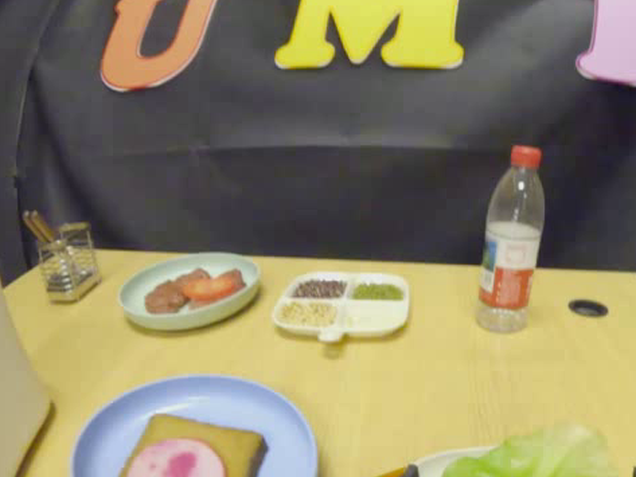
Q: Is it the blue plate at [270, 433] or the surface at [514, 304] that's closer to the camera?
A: The blue plate at [270, 433]
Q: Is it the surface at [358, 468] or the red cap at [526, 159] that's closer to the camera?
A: The surface at [358, 468]
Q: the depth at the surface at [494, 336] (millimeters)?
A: 447 millimeters
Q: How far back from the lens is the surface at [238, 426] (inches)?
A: 12.9 inches
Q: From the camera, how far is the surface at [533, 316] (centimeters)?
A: 48.0 centimeters
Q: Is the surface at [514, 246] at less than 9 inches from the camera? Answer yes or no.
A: No
